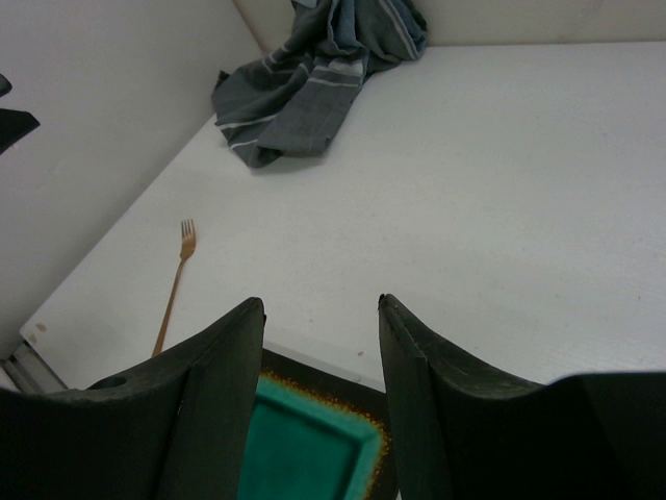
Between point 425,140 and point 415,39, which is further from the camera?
point 415,39

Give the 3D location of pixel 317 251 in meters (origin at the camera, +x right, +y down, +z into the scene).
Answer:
(-0.020, -0.002, 0.485)

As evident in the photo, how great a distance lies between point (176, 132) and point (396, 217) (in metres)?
0.516

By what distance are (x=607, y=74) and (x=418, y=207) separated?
27.6 cm

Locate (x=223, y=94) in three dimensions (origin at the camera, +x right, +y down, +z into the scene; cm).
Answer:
(-21.1, -29.9, 77.1)

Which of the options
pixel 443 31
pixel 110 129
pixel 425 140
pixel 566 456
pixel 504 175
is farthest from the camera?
pixel 110 129

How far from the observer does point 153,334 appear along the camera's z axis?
518mm

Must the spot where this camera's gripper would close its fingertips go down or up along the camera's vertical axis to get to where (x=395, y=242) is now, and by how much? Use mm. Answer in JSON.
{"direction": "up", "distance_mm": 31}

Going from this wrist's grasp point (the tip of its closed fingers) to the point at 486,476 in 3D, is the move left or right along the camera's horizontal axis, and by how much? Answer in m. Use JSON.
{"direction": "right", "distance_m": 0.025}

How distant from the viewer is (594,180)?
39.2 centimetres

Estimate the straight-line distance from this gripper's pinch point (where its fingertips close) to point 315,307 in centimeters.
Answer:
29.8

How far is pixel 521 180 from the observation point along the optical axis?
0.430m

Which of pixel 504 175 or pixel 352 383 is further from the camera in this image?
pixel 504 175

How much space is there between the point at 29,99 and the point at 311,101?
0.410 m

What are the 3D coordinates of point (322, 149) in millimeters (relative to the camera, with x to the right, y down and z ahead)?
(-18, -142, 566)

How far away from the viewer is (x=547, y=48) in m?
0.544

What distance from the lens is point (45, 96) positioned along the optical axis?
0.604 m

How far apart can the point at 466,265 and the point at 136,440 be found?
38.0 centimetres

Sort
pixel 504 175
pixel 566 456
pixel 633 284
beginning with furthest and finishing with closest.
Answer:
pixel 504 175, pixel 633 284, pixel 566 456

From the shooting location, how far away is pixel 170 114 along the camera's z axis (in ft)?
2.477

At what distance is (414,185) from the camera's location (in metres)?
0.484

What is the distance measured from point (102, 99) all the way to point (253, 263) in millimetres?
409

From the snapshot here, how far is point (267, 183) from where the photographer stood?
602 millimetres

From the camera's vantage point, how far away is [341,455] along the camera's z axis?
0.341 metres

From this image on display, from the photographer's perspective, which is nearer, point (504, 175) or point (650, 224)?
point (650, 224)

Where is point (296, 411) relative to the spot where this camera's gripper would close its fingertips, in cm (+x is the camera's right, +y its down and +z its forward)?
(-3.1, 12.6, 22.7)

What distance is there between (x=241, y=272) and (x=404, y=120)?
30.2 centimetres
